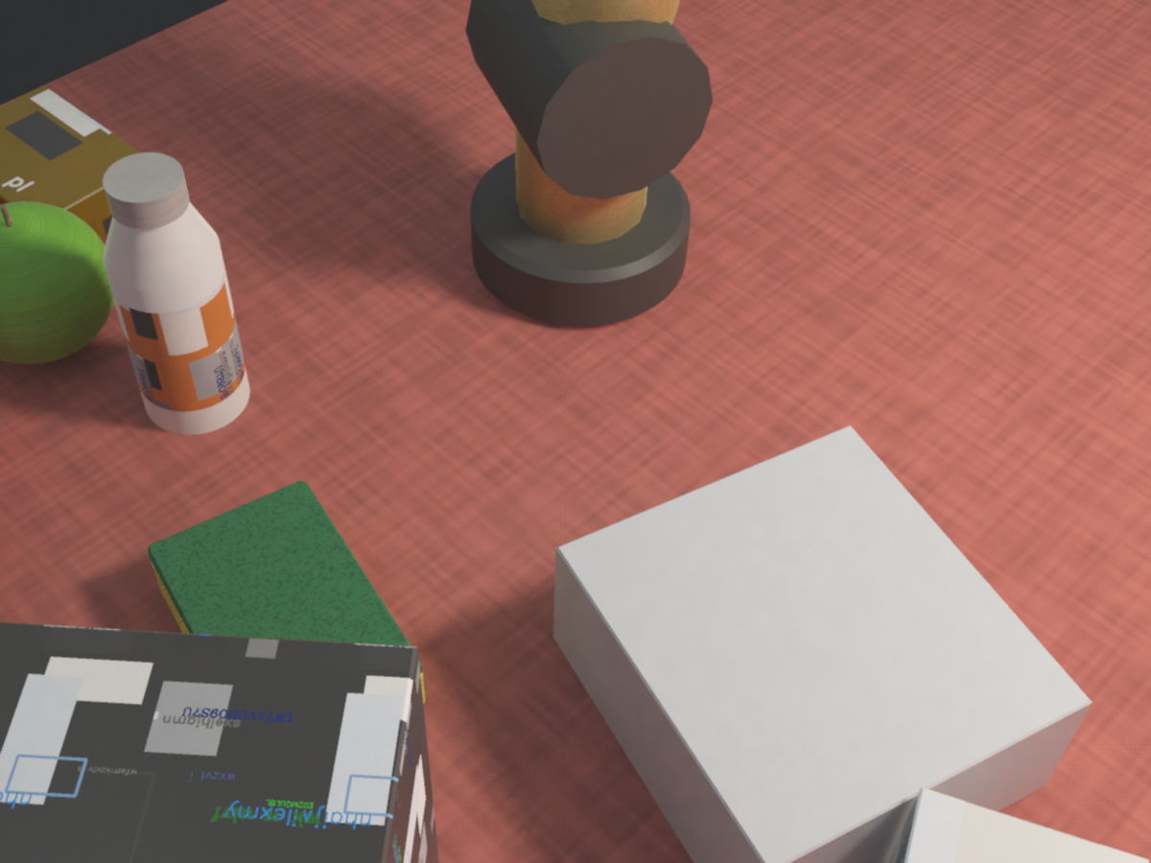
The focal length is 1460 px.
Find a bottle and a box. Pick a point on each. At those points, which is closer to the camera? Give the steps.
Bottle: pixel (173, 297), depth ≈ 57.1 cm
Box: pixel (807, 661), depth ≈ 49.3 cm
Depths: 49.3 < 57.1
Closer: box
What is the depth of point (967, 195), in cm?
75.2
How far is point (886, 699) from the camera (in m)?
0.484
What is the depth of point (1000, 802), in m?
0.516
